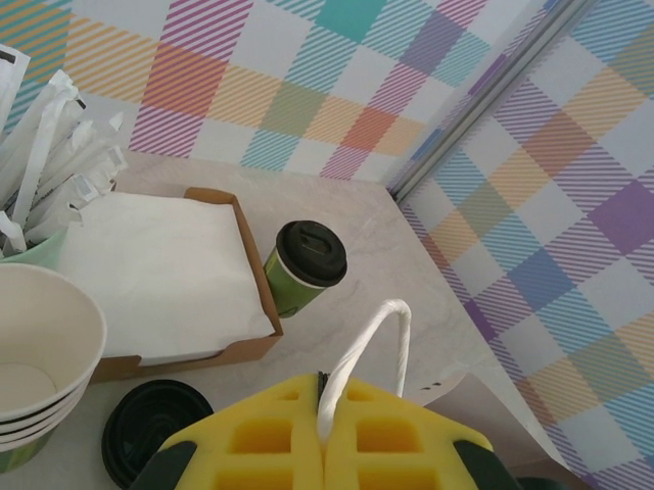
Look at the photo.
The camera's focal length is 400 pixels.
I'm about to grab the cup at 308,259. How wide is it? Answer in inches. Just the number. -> 3.8
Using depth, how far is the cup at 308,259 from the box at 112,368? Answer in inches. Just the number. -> 8.1
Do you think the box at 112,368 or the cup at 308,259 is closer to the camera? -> box
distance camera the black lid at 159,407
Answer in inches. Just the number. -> 13.7
